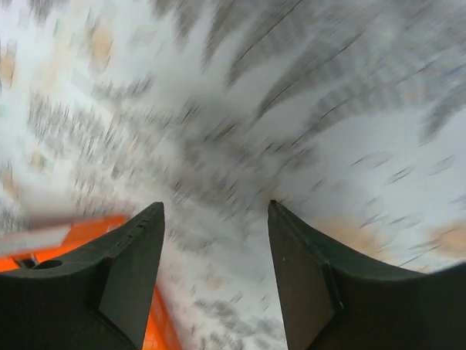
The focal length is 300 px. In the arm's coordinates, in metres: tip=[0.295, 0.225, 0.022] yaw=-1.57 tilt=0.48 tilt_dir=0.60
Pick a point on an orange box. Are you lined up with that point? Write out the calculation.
Orange box: pixel (48, 243)
Where the gripper would land: (222, 198)
Offset right in the image ~ -0.092 m
Offset up in the image ~ -0.029 m
Image right, in the arm's axes = (cos(yaw), sin(yaw)) = (cos(-1.57), sin(-1.57)) = (0.001, -1.000)
Image up, in the arm's axes = (-sin(yaw), cos(yaw)) = (1.000, 0.001)
Move = offset right * image right + offset up * image up = -0.092 * (0.001, -1.000) + (-0.029) * (1.000, 0.001) = (-0.029, 0.092) m
New position = tip + move = (0.295, 0.225) + (-0.029, 0.092) = (0.266, 0.317) m
Distance to move = sqrt((-0.029)**2 + 0.092**2) = 0.096 m
Lined up (within 0.02 m)? 0.096 >= 0.02, so no
